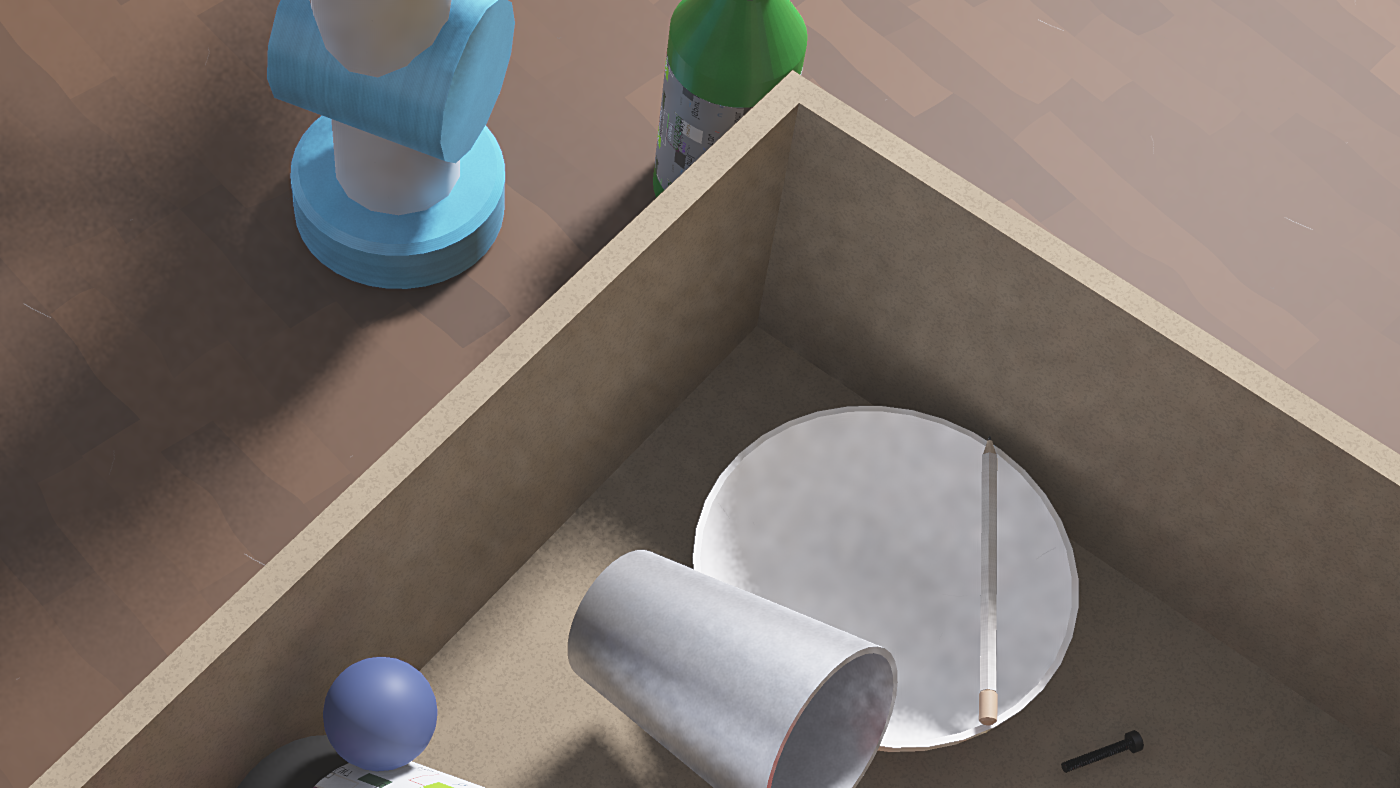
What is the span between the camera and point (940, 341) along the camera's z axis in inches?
38.48

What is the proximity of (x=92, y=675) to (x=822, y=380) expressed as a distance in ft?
1.210

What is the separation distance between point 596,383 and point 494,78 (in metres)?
0.177

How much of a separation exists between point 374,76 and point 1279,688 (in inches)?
19.48

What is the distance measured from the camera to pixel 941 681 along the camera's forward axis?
96.1cm

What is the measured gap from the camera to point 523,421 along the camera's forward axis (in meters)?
0.876

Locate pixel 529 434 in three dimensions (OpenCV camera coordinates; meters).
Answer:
(-0.071, 0.017, 0.890)

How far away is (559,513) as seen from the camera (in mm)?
981

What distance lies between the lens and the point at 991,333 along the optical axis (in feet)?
3.114

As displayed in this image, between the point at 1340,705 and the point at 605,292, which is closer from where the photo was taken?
the point at 605,292

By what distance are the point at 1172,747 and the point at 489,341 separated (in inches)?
14.80

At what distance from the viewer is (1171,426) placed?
911 mm

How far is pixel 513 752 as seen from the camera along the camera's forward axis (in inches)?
36.59

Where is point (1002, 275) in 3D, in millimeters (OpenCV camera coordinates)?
(129, -51, 917)

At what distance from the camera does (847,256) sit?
3.216 ft

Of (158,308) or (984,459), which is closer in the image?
(984,459)

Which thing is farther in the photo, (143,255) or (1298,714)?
(143,255)
